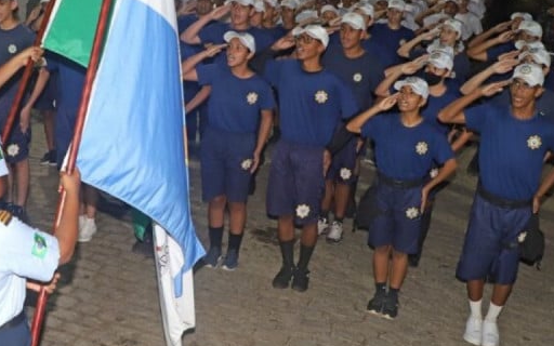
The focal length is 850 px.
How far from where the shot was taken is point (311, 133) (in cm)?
736

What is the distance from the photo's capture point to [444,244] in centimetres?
918

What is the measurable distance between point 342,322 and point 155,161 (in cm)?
318

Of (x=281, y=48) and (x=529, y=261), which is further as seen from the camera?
(x=281, y=48)

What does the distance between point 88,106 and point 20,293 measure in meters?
1.09

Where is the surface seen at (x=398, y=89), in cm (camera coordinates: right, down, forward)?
(93, -65, 687)

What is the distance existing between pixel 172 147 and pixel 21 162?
3.71 metres

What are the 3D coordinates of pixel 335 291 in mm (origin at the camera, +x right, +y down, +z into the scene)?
(510, 1058, 7772)

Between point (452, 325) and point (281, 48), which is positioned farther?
point (281, 48)

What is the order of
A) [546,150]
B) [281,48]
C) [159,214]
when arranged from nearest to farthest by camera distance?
[159,214]
[546,150]
[281,48]

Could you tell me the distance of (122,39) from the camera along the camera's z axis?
174 inches

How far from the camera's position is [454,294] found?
7.99 metres

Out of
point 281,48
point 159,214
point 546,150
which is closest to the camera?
point 159,214

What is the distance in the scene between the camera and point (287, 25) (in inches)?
419

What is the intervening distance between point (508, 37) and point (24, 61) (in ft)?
22.7

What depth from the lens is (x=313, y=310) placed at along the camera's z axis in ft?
24.0

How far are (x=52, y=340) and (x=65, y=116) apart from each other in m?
2.55

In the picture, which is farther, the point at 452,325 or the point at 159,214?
the point at 452,325

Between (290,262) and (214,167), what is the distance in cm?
109

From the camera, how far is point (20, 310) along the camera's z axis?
3625 millimetres

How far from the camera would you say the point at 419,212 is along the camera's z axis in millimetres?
7057

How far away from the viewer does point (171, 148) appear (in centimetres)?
465

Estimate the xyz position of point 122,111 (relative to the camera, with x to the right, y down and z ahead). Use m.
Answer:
(-0.80, -0.32, 4.39)
